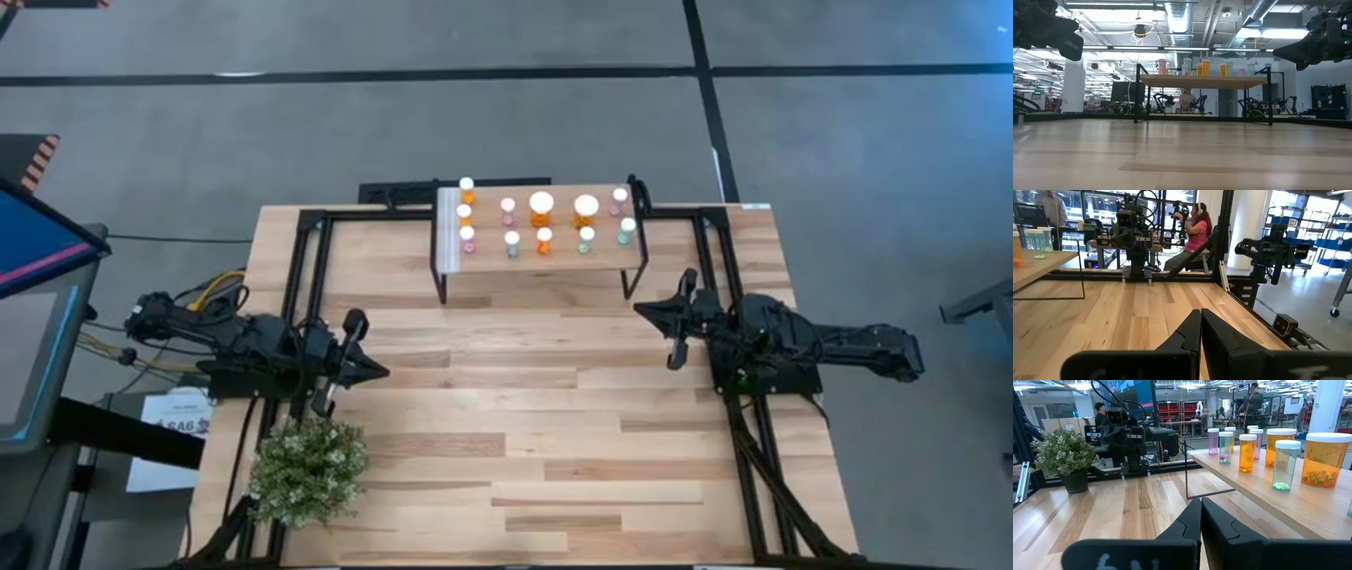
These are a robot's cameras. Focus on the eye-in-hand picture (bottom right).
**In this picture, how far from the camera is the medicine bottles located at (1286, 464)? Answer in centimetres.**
21.5 cm.

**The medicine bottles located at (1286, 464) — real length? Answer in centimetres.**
6.6 cm.

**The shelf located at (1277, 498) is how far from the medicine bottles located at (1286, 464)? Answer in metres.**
0.047 m.

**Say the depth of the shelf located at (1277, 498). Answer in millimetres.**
205 mm.

